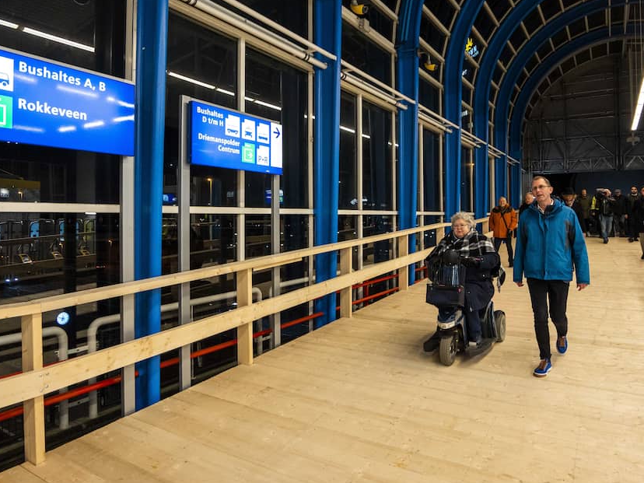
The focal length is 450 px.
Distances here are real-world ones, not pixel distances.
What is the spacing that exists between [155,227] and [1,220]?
1.58 m

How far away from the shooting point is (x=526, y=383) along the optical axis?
3625 millimetres

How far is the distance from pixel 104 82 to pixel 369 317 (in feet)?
13.4

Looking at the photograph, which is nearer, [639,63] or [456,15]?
[456,15]

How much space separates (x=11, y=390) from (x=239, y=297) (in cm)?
195

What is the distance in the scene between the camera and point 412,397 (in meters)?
3.45

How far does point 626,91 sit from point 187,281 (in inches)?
995

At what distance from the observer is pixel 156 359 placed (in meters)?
3.75

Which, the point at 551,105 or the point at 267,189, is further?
the point at 551,105

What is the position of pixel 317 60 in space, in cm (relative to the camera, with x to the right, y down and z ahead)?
(-6, -249, 621)

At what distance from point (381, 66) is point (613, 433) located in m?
7.49

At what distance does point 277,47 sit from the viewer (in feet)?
18.5

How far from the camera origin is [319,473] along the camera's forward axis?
8.17ft

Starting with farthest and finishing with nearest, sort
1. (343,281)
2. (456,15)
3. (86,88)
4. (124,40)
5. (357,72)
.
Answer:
(456,15) → (357,72) → (343,281) → (124,40) → (86,88)

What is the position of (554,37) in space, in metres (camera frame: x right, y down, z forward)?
(9.61, -8.44, 18.57)

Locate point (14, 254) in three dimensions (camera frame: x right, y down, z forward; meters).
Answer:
(-3.73, 0.16, 5.54)

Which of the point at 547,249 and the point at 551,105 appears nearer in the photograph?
the point at 547,249

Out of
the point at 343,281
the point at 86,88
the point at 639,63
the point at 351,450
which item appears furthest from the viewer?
the point at 639,63

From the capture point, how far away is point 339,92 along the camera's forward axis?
253 inches

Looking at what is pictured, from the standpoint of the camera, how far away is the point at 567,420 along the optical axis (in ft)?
9.79

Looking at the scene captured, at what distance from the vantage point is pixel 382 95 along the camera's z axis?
8127mm

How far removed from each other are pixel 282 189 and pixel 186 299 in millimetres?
2559

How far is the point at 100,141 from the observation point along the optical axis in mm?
3389
